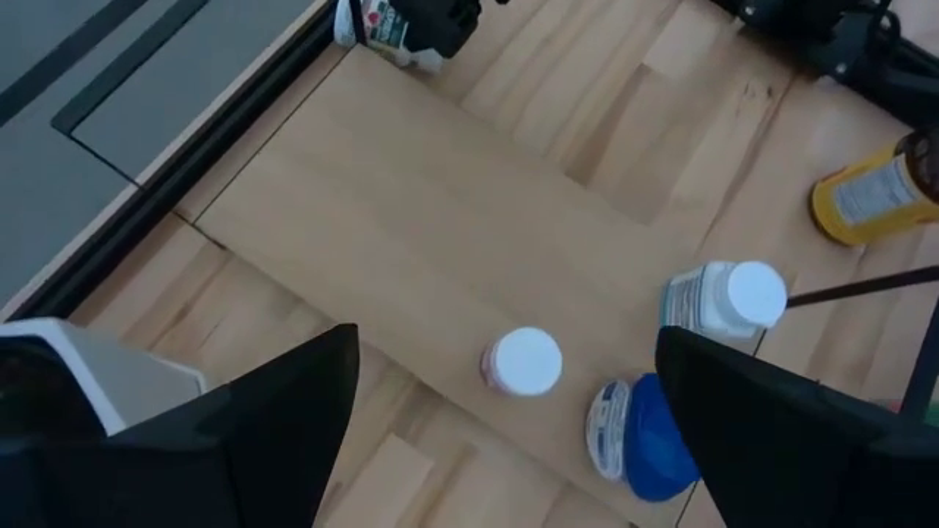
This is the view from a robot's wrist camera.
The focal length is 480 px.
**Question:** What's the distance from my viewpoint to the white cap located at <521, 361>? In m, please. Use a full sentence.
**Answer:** The white cap located at <521, 361> is at a depth of 0.266 metres.

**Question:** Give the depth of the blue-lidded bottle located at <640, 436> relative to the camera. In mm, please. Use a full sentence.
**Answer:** From the viewpoint of this photo, the blue-lidded bottle located at <640, 436> is 255 millimetres away.

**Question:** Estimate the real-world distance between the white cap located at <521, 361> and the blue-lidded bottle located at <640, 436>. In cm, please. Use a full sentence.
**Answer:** The 3D distance between the white cap located at <521, 361> and the blue-lidded bottle located at <640, 436> comes to 7.5 centimetres.

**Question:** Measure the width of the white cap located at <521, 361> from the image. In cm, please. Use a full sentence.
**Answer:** The breadth of the white cap located at <521, 361> is about 3.9 centimetres.

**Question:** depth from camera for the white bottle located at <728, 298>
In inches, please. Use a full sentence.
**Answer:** The white bottle located at <728, 298> sits 11.2 inches from the camera.

